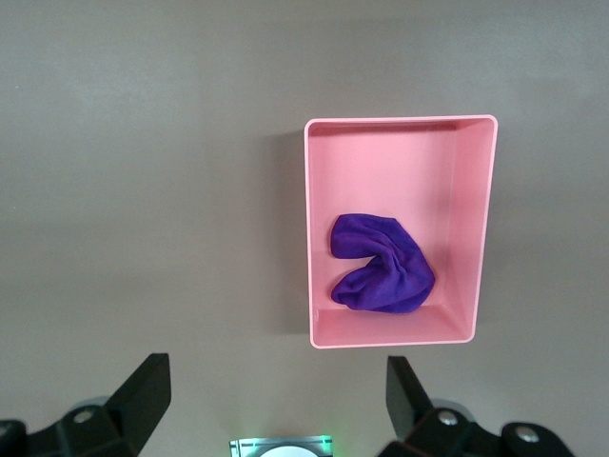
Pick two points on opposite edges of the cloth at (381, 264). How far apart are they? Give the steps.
Physical size: about 14.6 cm
Endpoints: (378, 310), (386, 217)
Size in the image = sqrt((386 - 378)^2 + (310 - 217)^2) = 93 px
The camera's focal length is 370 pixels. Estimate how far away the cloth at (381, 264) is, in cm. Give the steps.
Depth = focal length * physical size / size in the image = 370 * 14.6 / 93 = 58.1 cm
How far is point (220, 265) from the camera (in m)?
0.600
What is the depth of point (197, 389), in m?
0.667
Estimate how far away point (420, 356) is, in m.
0.654
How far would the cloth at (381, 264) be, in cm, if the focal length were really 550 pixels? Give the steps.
Depth = focal length * physical size / size in the image = 550 * 14.6 / 93 = 86.3 cm
